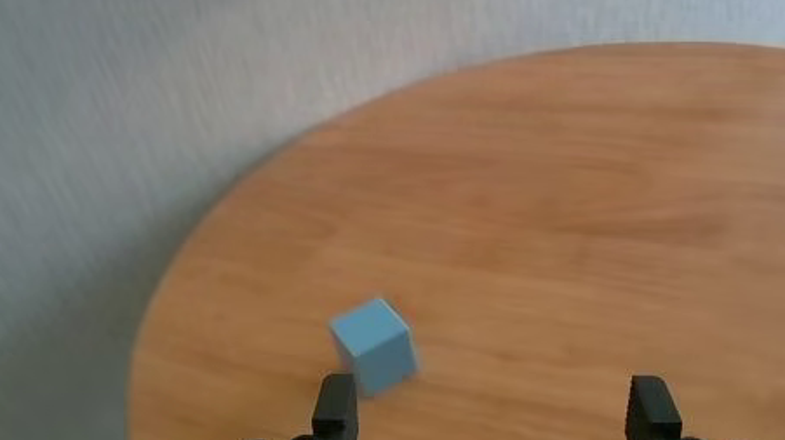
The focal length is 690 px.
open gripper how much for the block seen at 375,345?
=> roughly 3.6cm
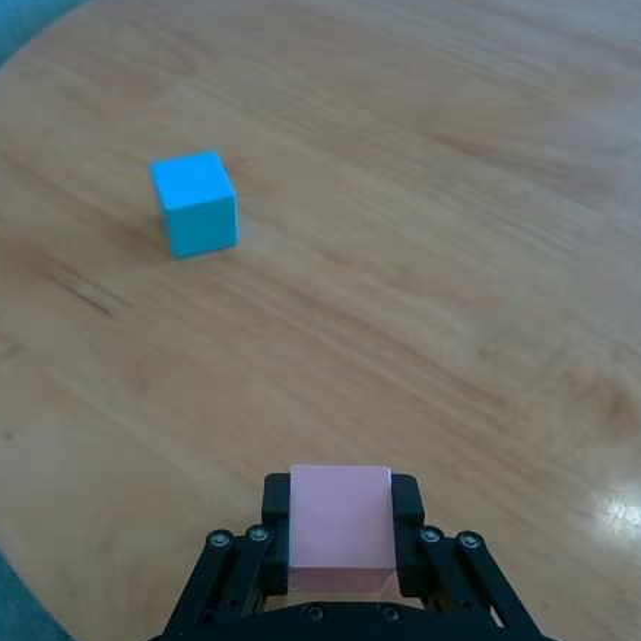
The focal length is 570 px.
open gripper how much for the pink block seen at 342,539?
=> roughly 2.8cm
